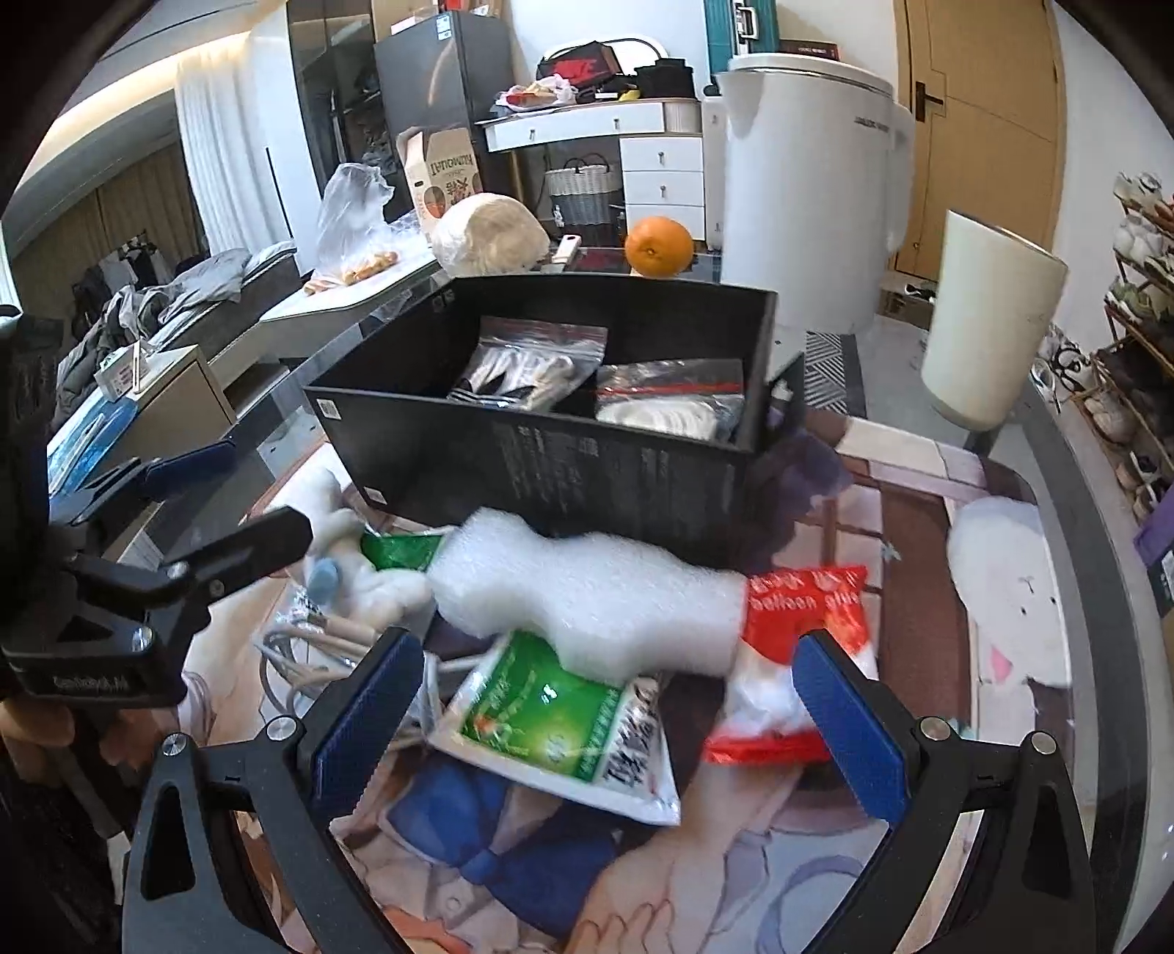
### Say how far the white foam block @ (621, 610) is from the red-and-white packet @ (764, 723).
About 5.3 cm.

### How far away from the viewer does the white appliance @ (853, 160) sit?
About 20.6 cm.

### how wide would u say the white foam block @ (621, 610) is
About 4.1 cm.

